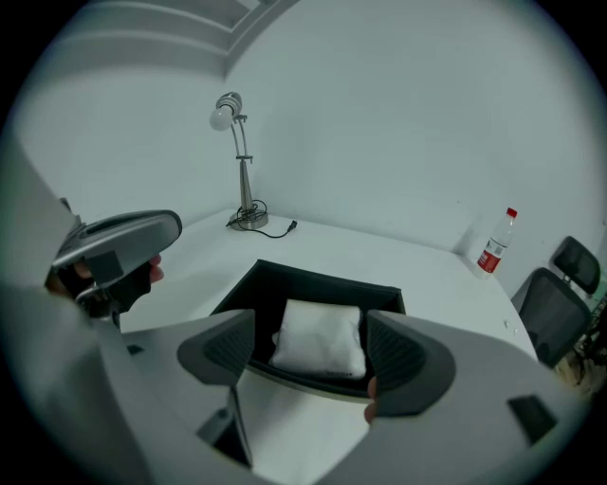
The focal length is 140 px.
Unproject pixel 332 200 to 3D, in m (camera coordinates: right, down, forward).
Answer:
(0.094, -0.149, 0.514)

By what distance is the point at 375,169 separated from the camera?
0.404m

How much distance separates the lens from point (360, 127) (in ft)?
1.181

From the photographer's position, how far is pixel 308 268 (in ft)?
1.109

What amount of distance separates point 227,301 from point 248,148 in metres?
0.664

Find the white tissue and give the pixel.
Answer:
[321,336]

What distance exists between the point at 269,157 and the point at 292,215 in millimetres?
266

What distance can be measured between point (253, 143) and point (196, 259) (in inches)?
20.47

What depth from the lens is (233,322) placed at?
66 mm

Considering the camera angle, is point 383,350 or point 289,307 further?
point 289,307

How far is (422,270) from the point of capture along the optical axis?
321 millimetres

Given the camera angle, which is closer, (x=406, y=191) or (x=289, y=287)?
(x=289, y=287)

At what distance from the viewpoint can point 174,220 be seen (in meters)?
0.091

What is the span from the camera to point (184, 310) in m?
0.216

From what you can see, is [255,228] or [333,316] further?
[255,228]

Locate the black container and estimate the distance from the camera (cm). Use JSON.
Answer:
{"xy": [244, 296], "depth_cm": 16.9}

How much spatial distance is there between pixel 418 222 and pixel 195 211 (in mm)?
926

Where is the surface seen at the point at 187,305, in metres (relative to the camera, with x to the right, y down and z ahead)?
(-0.244, 0.133, 0.225)

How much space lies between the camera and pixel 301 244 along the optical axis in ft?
1.387
